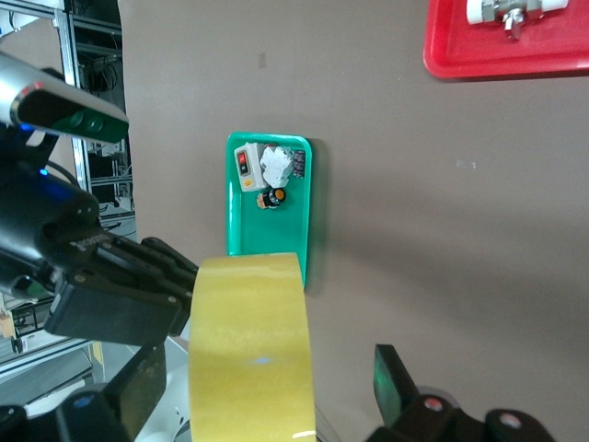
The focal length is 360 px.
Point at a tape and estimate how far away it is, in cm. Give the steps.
Location: (250, 384)
Endpoints: (189, 352), (309, 347)
Size in pixels = √((309 − 189)² + (352 − 347)²) = 120 px
Real size ≈ 5.4 cm
Distance = focal length × real size / size in pixels = 360 × 5.4 / 120 = 16.2 cm
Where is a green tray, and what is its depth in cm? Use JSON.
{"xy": [256, 230], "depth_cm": 85.2}
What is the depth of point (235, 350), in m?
0.159
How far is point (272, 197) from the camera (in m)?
0.761
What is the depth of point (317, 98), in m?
0.681
